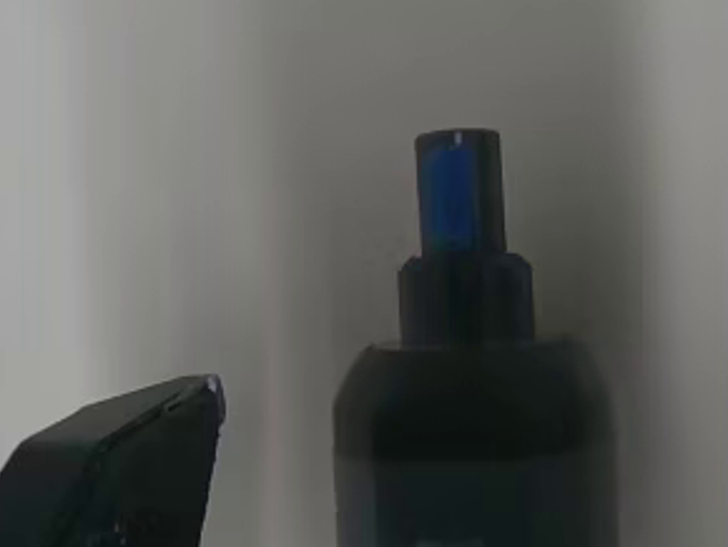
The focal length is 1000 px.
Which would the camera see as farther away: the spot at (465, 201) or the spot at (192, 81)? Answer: The spot at (192, 81).
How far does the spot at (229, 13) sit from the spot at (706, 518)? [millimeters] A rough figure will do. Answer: 85 millimetres.
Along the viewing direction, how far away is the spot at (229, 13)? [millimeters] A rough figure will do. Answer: 128 millimetres.
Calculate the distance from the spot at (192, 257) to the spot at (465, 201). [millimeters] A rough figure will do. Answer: 42 millimetres.
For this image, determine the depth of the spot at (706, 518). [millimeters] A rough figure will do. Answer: 114 millimetres.
